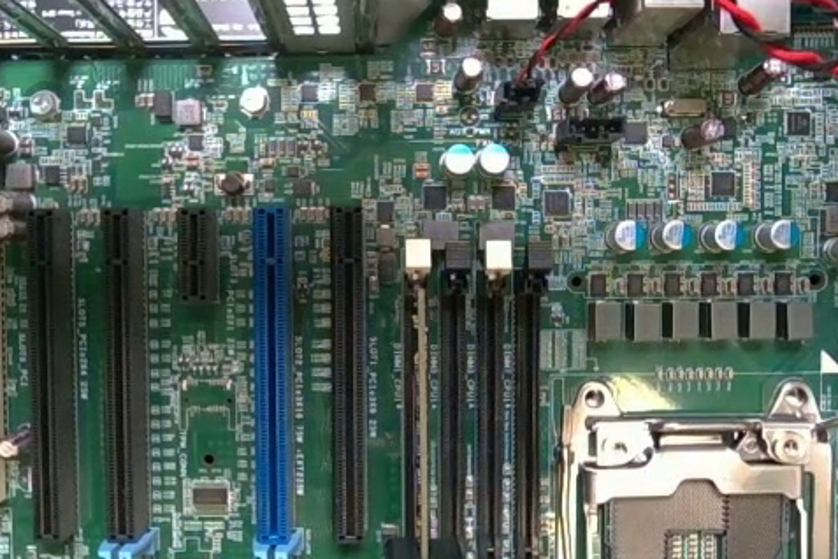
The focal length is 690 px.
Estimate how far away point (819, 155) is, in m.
0.19
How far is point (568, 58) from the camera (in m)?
0.19
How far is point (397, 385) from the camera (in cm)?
19.3
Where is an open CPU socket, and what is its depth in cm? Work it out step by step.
Pixel: (700, 545)
Opposite edges: (560, 539), (831, 536)
Apparent span = √((831 − 560)² + (539 − 536)²) = 271 px
True span ≈ 7.6 cm
Depth = focal length × true span / apparent span = 690 × 7.6 / 271 = 19.4 cm
